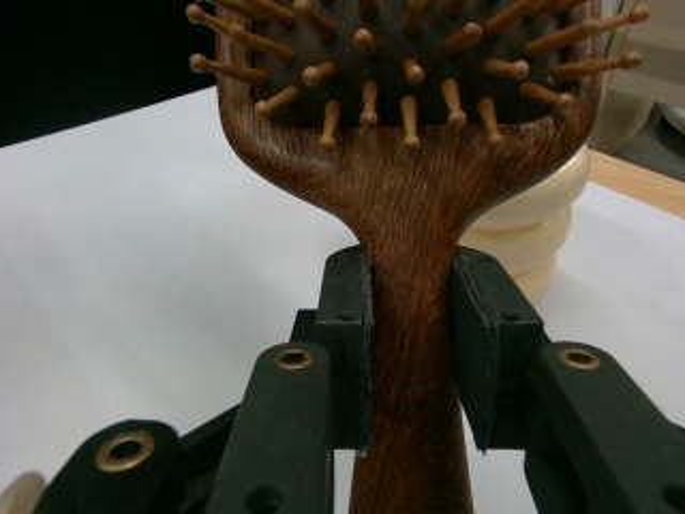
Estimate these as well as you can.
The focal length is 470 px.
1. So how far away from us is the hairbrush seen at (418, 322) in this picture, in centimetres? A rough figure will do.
9
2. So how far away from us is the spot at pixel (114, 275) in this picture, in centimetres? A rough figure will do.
31
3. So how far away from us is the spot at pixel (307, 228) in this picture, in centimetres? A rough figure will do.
34
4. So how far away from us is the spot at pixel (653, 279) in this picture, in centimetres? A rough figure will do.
29
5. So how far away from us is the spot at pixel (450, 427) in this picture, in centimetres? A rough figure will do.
9
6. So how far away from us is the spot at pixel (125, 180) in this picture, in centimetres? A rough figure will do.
40
